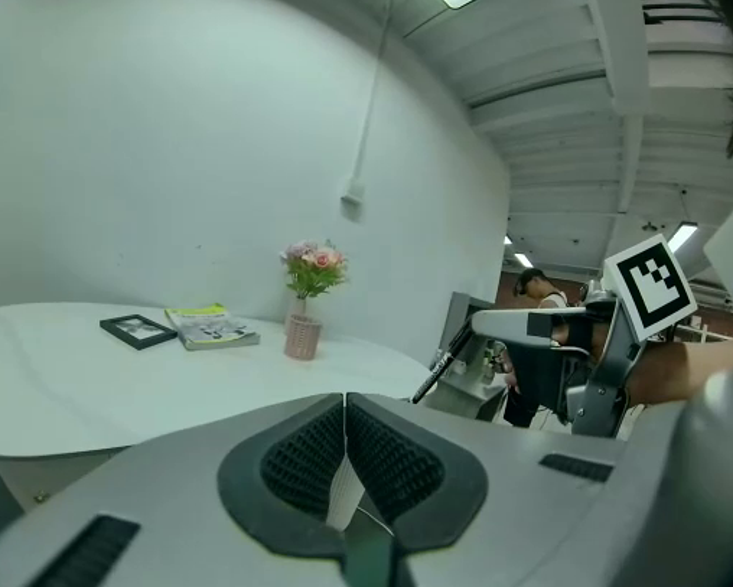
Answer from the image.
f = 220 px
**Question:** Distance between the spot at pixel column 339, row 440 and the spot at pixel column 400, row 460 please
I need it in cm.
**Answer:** 3.9 cm

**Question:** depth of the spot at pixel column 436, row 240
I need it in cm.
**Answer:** 138.7 cm

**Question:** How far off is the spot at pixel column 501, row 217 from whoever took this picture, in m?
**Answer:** 2.107 m

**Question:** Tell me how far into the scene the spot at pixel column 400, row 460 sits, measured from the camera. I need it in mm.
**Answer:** 71 mm

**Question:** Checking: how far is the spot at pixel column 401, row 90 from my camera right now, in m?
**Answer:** 1.009 m

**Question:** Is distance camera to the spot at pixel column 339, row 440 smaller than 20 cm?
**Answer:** yes

